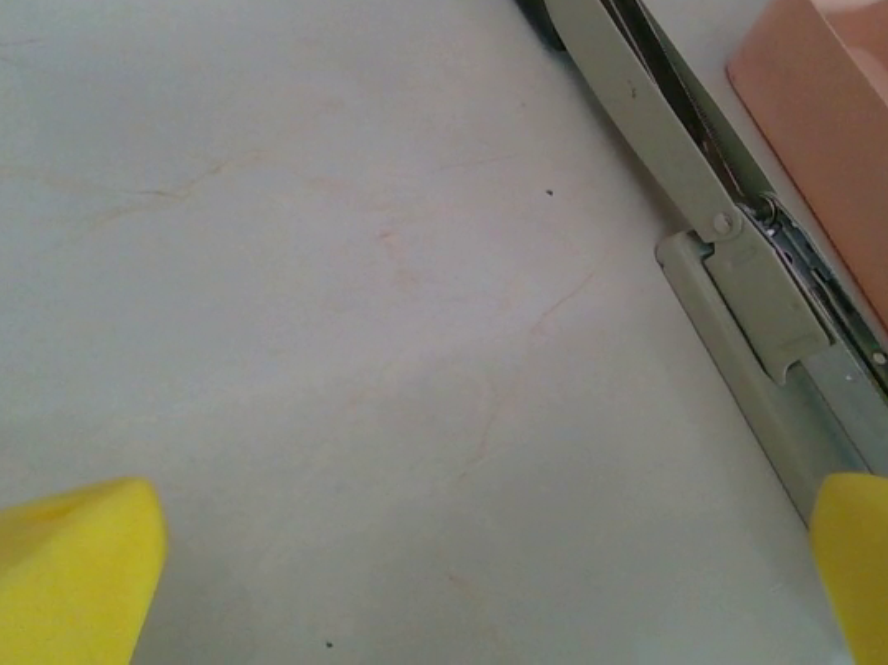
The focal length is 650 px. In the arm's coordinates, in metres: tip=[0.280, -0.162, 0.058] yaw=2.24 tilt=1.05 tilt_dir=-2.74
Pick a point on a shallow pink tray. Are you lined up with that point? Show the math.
Shallow pink tray: pixel (872, 121)
Spot straight below the gripper: (399, 549)
Gap right in the picture ≈ 0.137 m
Gap up in the picture ≈ 0.126 m
Picture right, in the arm's axes = (cos(yaw), sin(yaw)) = (cos(2.24), sin(2.24)) = (-0.620, 0.784)
Picture up, in the arm's axes = (-sin(yaw), cos(yaw)) = (-0.784, -0.620)
Move = gap right · picture right + gap up · picture up = 0.137 · (-0.620, 0.784) + 0.126 · (-0.784, -0.620) = (-0.184, 0.029) m
Goal = tip + move = (0.280, -0.162) + (-0.184, 0.029) = (0.096, -0.133) m
Distance to move = √((-0.184)² + 0.029²) = 0.186 m
Lined up (within 0.02 m)? 0.186 ≥ 0.02, so no
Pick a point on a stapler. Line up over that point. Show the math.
Stapler: pixel (641, 121)
Spot straight below the gripper: (399, 549)
Gap right in the picture ≈ 0.062 m
Gap up in the picture ≈ 0.117 m
Picture right, in the arm's axes = (cos(yaw), sin(yaw)) = (cos(2.24), sin(2.24)) = (-0.620, 0.784)
Picture up, in the arm's axes = (-sin(yaw), cos(yaw)) = (-0.784, -0.620)
Move = gap right · picture right + gap up · picture up = 0.062 · (-0.620, 0.784) + 0.117 · (-0.784, -0.620) = (-0.130, -0.024) m
Goal = tip + move = (0.280, -0.162) + (-0.130, -0.024) = (0.150, -0.186) m
Distance to move = √((-0.130)² + (-0.024)²) = 0.132 m
Lined up before the move (within 0.02 m)? 0.132 ≥ 0.02, so no
